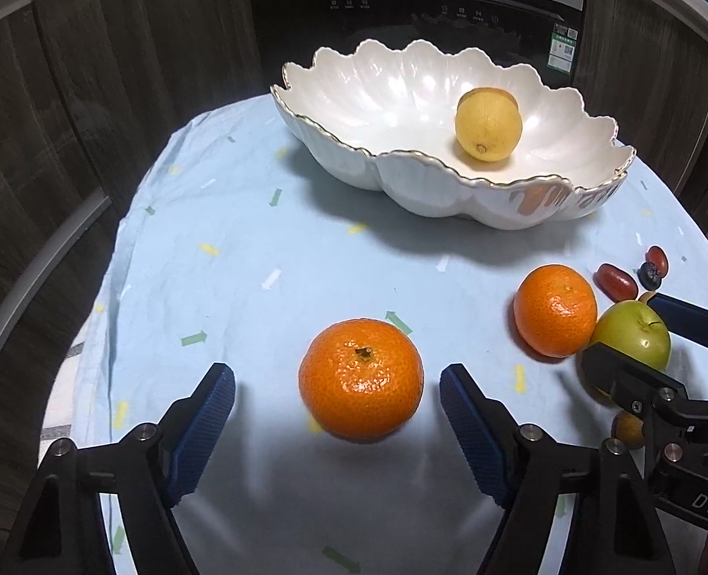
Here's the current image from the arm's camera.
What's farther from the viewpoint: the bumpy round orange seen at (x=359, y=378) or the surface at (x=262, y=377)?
Between the bumpy round orange seen at (x=359, y=378) and the surface at (x=262, y=377), the more distant from the lens is the surface at (x=262, y=377).
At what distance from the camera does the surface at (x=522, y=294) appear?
Looking through the camera, the surface at (x=522, y=294) is about 5.5 inches away.
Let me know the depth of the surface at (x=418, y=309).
The estimated depth of the surface at (x=418, y=309) from the camera is 6.3 inches.
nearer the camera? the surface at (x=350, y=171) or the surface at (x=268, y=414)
Looking at the surface at (x=350, y=171) and the surface at (x=268, y=414), the camera sits closer to the surface at (x=268, y=414).
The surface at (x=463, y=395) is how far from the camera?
The image puts the surface at (x=463, y=395) at a depth of 3.7 inches.
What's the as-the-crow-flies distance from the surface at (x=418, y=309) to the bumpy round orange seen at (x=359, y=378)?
The bumpy round orange seen at (x=359, y=378) lies at a distance from the surface at (x=418, y=309) of about 2.6 inches.
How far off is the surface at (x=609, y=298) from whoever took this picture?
The surface at (x=609, y=298) has a depth from the camera of 6.3 inches.
